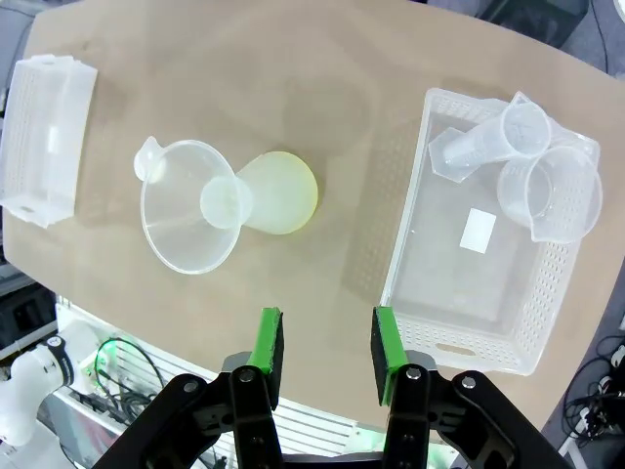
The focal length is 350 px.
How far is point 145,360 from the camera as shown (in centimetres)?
74.3

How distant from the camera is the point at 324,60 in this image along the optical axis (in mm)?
407

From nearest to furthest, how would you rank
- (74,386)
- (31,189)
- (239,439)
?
1. (239,439)
2. (31,189)
3. (74,386)

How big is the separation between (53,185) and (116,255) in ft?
0.55

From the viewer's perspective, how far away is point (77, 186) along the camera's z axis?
52.3 centimetres

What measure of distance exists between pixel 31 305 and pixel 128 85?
200.1 centimetres

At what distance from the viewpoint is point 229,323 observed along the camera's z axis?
0.50m

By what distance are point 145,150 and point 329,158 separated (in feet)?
0.91

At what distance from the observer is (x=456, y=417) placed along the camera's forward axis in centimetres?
9.2

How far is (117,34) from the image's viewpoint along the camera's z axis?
1.498 ft

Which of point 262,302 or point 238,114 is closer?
point 238,114

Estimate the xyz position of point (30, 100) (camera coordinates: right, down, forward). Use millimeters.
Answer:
(-575, -286, 502)

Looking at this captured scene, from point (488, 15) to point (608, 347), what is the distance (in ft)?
4.57

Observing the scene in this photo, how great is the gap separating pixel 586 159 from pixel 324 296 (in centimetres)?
37.4

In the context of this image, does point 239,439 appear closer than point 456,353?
Yes

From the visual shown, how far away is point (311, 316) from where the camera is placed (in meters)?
0.47

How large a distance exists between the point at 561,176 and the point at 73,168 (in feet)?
2.46

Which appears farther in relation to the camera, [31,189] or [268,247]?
[31,189]

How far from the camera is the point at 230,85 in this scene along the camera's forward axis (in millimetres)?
437

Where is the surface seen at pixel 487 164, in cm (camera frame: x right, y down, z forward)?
(21.3, -9.4, 39.1)

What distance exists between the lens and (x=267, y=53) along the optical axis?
42.0cm

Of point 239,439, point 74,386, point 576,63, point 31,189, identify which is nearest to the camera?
point 239,439

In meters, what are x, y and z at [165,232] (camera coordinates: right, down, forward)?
(-0.120, -0.007, 0.265)
